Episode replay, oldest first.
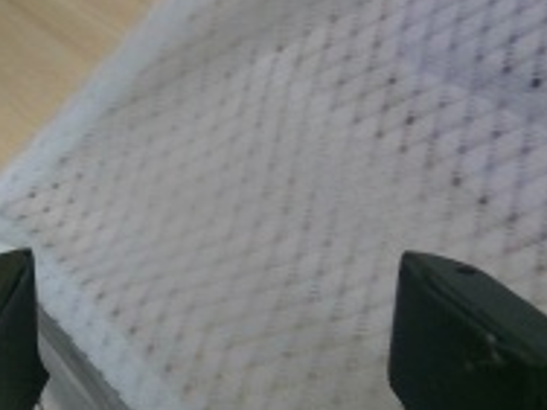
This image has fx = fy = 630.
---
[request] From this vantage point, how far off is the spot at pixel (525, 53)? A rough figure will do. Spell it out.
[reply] One hundred sixty-two millimetres.
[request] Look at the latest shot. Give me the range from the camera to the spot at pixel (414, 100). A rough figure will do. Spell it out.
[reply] One hundred sixty-five millimetres.
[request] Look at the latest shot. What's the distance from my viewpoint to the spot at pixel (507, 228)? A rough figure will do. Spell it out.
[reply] One hundred forty-nine millimetres.
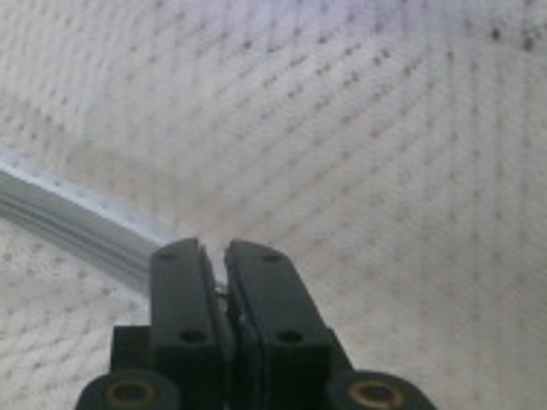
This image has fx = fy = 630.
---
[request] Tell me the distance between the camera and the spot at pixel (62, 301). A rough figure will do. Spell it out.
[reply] One hundred fifty millimetres.
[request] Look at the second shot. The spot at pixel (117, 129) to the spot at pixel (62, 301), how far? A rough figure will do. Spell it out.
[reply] Fifty-two millimetres.
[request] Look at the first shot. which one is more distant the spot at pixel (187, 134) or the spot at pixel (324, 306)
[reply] The spot at pixel (187, 134).
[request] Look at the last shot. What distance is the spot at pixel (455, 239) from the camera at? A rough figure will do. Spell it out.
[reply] One hundred thirty-three millimetres.
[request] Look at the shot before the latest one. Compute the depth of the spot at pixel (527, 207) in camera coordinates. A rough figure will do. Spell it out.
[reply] One hundred fifty millimetres.
